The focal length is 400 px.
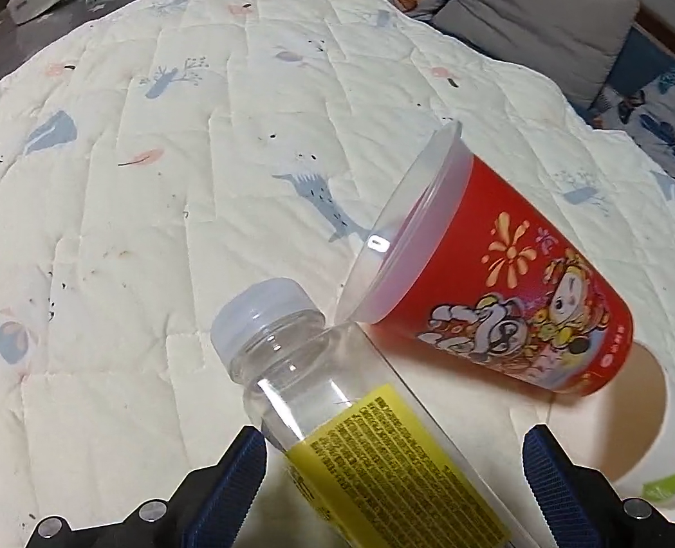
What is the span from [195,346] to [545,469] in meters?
0.138

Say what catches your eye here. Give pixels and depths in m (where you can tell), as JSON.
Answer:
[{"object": "clear plastic bottle", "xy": [394, 469]}, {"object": "red printed cup", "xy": [523, 301], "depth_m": 0.119}, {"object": "white quilt", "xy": [137, 211], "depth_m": 0.191}, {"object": "white cup", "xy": [671, 443], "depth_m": 0.103}]

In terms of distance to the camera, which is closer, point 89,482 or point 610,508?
point 610,508

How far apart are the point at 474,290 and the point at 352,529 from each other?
78 mm

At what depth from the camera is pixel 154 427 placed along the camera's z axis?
138 millimetres

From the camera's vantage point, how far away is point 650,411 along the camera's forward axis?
0.360ft

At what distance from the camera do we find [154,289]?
0.555 feet

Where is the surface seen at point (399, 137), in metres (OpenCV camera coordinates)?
(0.038, -0.090, 0.247)

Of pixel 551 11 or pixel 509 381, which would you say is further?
pixel 551 11

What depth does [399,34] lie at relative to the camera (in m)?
0.335

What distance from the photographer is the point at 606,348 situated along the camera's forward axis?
12.8 centimetres

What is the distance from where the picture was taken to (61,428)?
129mm

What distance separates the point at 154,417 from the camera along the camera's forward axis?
0.461 feet

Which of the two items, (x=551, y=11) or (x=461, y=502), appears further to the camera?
(x=551, y=11)

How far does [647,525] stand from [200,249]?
0.196 meters

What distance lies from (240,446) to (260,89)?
0.792 ft

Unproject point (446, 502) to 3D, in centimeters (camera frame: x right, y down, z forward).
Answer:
(2.8, 6.1, 9.1)

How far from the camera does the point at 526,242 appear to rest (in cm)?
11.9
